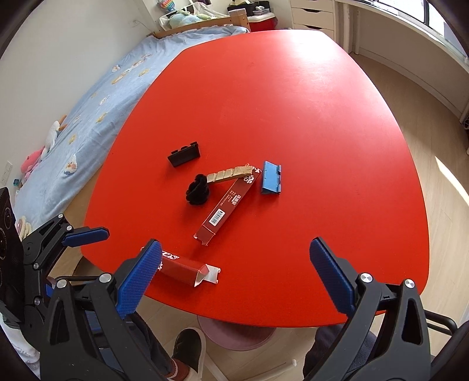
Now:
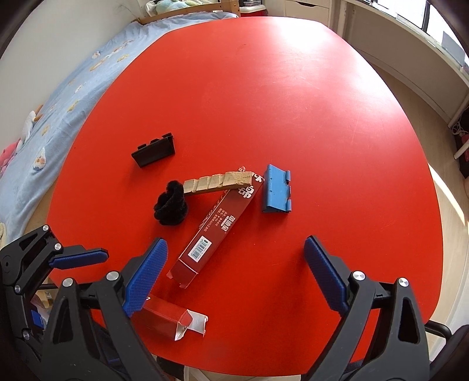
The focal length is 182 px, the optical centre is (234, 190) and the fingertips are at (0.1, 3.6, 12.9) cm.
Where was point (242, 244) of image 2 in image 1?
[247, 215]
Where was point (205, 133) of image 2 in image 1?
[222, 140]
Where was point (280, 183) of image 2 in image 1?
[273, 173]
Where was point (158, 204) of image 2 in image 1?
[189, 190]
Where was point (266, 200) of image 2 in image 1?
[262, 185]
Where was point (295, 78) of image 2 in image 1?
[292, 92]
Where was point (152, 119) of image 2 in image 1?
[180, 130]
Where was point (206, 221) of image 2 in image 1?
[221, 199]
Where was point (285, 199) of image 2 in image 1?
[276, 184]
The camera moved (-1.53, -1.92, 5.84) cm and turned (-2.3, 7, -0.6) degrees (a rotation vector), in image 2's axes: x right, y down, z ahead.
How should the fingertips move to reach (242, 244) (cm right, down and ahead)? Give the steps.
Match in image 1: (247, 215)
Lens distortion: small
Corrected for the turn = (247, 215) rotated by (2.3, -7, 0.6) degrees = (225, 208)
Shift in y = 208 − 244 = -36 px
Pixels from centre = 208 − 190 = 18 px
Depth = (focal length × move down − pixels from centre × move ahead) / shift = (182 × (-1.92) − 18 × 5.84) / (-36) = (-349.44 − 105.12) / (-36) = -454.56 / (-36) = 12.6 cm
Right of the camera ≈ 0.6 cm
Down from the camera ≈ 3.9 cm
From the fingertips = (right, down, depth) − fingertips = (0.6, 3.9, 12.6) − (0.1, 3.6, 12.9) = (0.5, 0.3, -0.3) cm
If I closed now, would that point be between the fingertips? yes
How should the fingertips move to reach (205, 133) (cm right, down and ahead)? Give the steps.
Match in image 1: (222, 140)
Lens distortion: small
Corrected for the turn = (222, 140) rotated by (2.3, -7, 0.6) degrees = (200, 131)
Shift in x = 200 − 205 = -5 px, too small to triangulate
Depth by eye ≈ 16.8 cm
Right of the camera ≈ -2.7 cm
Down from the camera ≈ -5.5 cm
From the fingertips = (right, down, depth) − fingertips = (-2.7, -5.5, 16.8) − (0.1, 3.6, 12.9) = (-2.8, -9.1, 3.9) cm
If I closed now, would that point be between the fingertips? no
